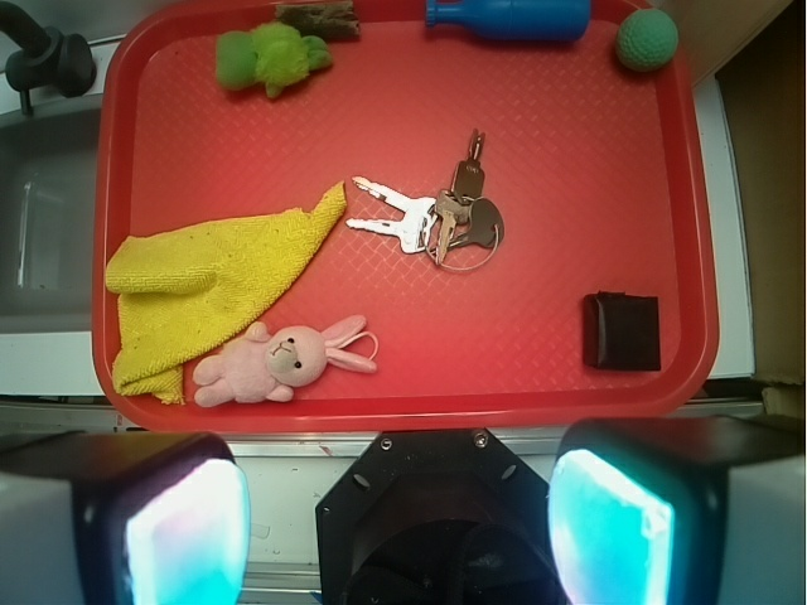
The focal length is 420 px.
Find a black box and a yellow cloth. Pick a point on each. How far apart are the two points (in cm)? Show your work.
Black box: pixel (622, 329), depth ≈ 28.8 cm
Yellow cloth: pixel (208, 290), depth ≈ 31.0 cm
Difference across the image ≈ 30.1 cm
Depth difference = 31.0 − 28.8 = 2.2 cm
Distance = √(difference across the image² + depth difference²) = √(30.1² + 2.2²) = 30.2 cm
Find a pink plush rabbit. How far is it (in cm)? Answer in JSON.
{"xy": [280, 364], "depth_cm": 28.6}
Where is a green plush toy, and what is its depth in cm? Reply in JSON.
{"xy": [269, 56], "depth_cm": 30.2}
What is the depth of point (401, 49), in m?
0.323
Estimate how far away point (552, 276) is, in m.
0.307
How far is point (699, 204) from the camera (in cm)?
29.2
